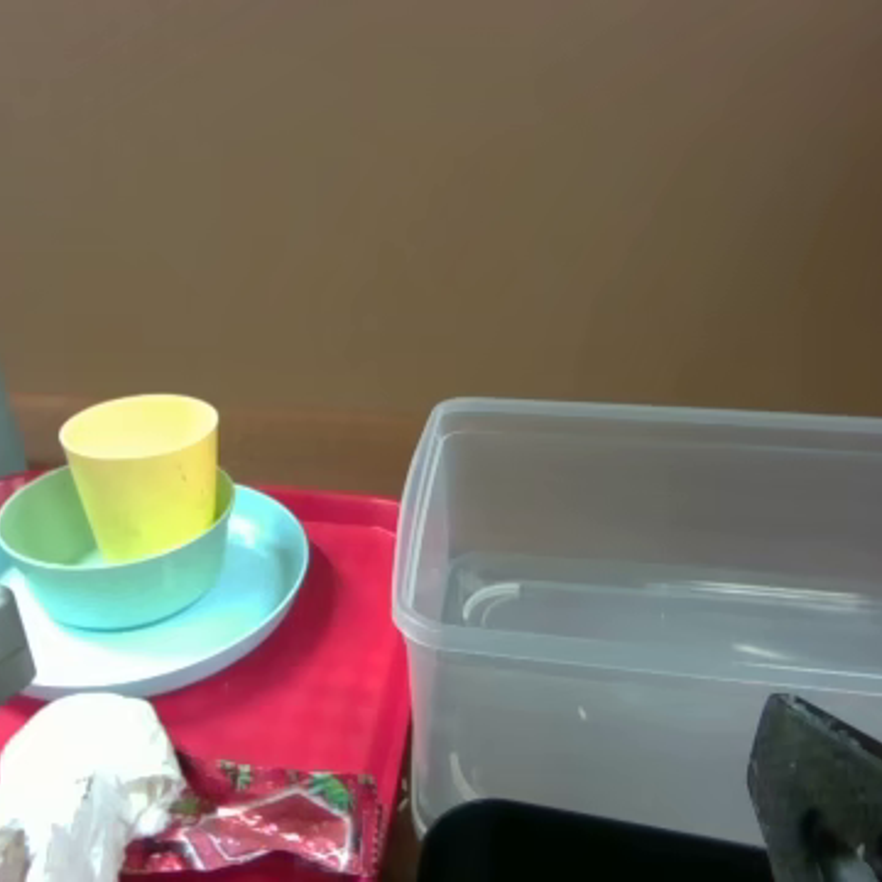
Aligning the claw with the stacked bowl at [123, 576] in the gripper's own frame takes 11.2 centimeters left and 13.4 centimeters down.
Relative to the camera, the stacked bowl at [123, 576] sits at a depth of 35.7 centimeters.
